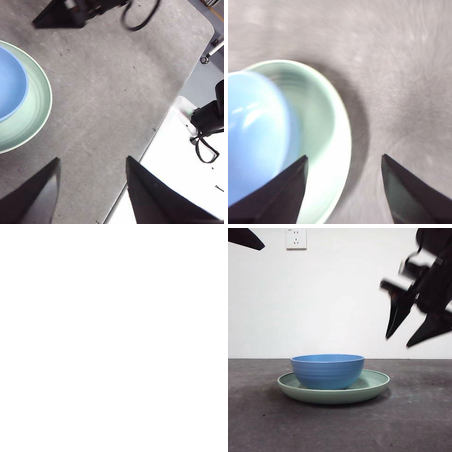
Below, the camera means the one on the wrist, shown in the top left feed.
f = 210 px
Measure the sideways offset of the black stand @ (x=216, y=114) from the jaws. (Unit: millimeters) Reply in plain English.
For the fingers to line up with the black stand @ (x=216, y=114), the hand should shift 253 millimeters to the right.

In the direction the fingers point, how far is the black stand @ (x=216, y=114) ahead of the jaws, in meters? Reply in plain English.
Counting only the direction the gripper points, the black stand @ (x=216, y=114) is ahead of the jaw tips by 0.307 meters.

